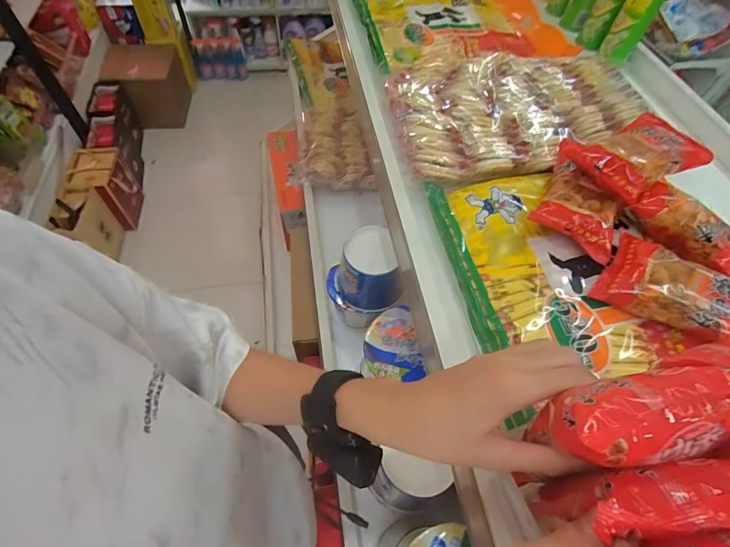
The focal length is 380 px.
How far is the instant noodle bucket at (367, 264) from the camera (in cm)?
68.1
